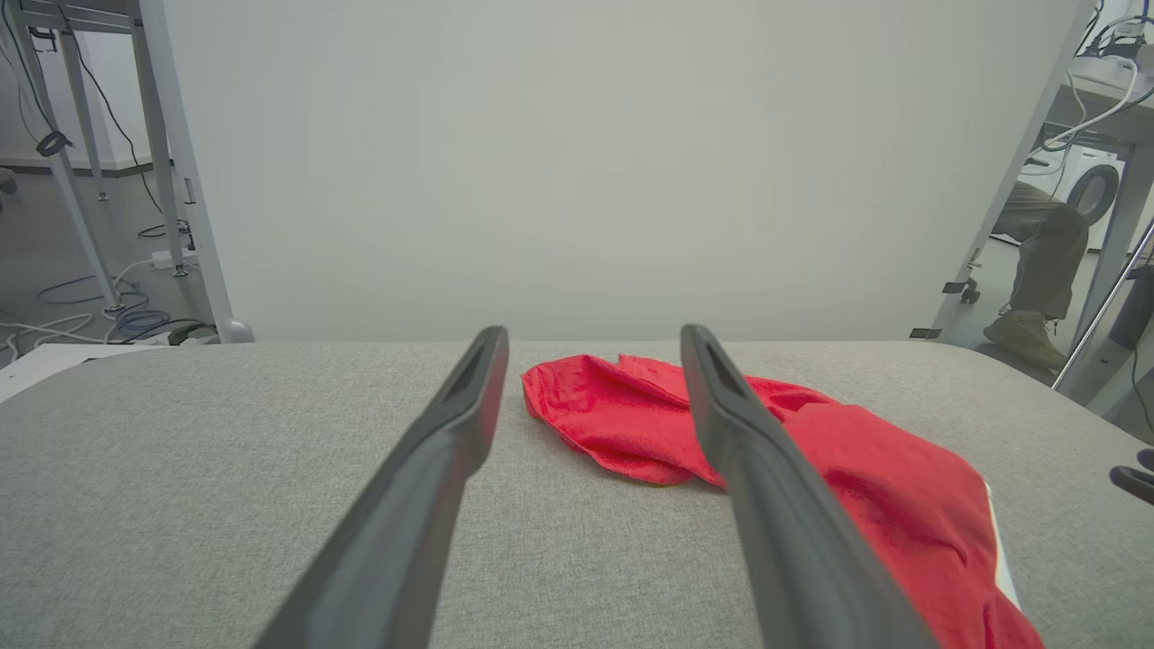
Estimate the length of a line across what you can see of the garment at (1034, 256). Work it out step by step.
Actual size ≈ 38.5 cm
Edge pixels: (1019, 309), (1051, 199)
Size in the image = √((1051 - 1019)² + (309 - 199)²) = 115 px
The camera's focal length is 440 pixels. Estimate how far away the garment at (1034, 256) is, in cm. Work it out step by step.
Distance from the camera = focal length · actual size / size in the image = 440 · 38.5 / 115 = 147.3 cm
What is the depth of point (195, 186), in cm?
56.0
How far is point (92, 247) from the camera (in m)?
1.021
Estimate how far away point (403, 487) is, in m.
0.064
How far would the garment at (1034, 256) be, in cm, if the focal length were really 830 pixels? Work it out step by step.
Distance from the camera = focal length · actual size / size in the image = 830 · 38.5 / 115 = 277.9 cm
